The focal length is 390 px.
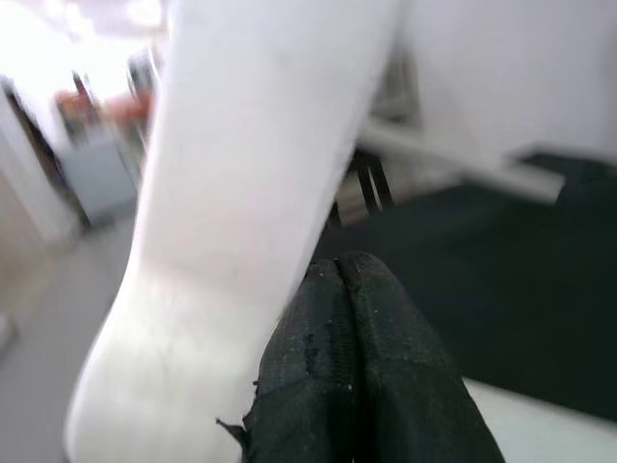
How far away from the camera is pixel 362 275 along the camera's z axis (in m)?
0.076

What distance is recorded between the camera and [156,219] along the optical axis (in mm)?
89

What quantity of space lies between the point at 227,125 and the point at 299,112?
0.049 ft

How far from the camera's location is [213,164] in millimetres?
83

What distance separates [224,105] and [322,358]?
2.05 inches

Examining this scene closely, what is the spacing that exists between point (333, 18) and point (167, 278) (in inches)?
2.61

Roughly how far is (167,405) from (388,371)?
0.216ft

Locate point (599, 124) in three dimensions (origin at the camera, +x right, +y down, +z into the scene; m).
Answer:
(0.580, -0.213, 0.796)

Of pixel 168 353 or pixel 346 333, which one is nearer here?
pixel 346 333

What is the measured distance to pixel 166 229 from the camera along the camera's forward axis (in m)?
0.089

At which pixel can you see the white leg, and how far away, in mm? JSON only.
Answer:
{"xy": [261, 174], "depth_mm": 83}

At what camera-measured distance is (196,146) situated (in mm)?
82

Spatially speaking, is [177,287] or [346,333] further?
[177,287]

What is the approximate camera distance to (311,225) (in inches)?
3.34

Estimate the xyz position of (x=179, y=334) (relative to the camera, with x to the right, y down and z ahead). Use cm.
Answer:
(-3.2, 2.5, 9.6)

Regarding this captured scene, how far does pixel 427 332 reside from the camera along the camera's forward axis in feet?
0.211

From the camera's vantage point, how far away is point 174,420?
0.098 meters
